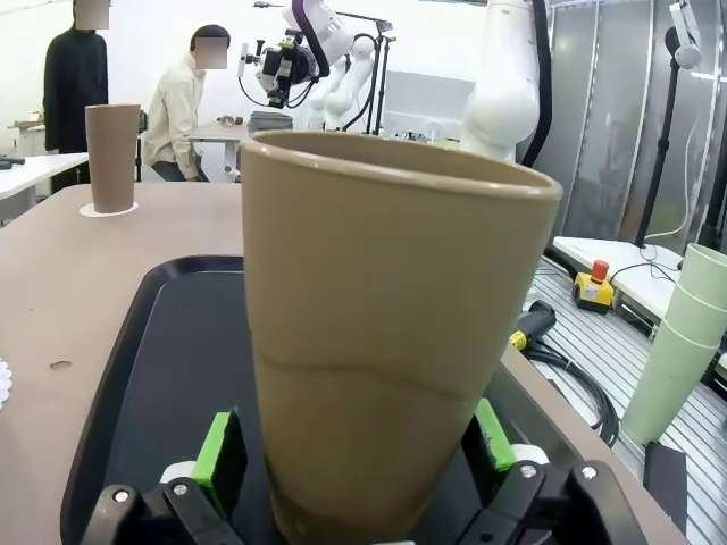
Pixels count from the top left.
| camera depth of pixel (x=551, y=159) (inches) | 121.4 |
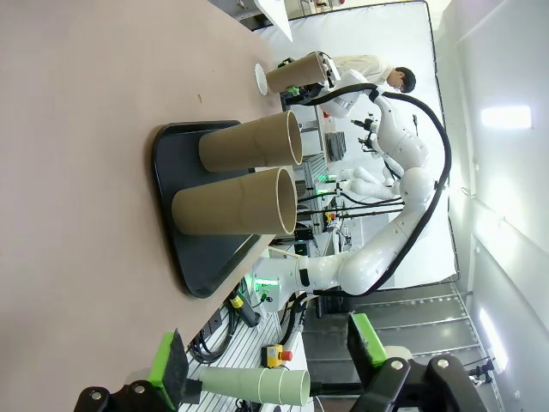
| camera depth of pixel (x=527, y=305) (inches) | 101.6 |
